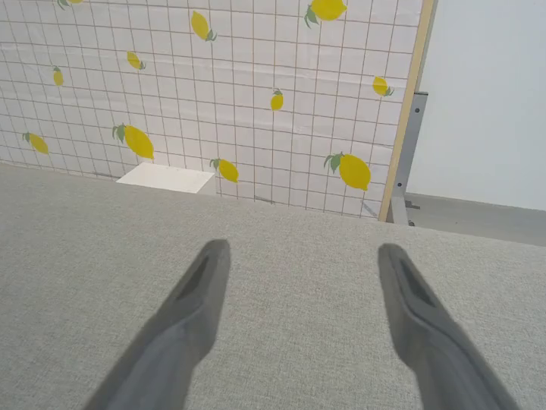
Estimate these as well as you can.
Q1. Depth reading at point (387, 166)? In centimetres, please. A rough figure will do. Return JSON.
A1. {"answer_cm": 89}

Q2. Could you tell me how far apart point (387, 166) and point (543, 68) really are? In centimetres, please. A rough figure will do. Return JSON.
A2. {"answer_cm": 43}

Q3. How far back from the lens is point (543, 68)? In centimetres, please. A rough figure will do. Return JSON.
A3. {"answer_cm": 85}

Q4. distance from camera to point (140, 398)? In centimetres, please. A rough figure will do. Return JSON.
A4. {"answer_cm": 6}

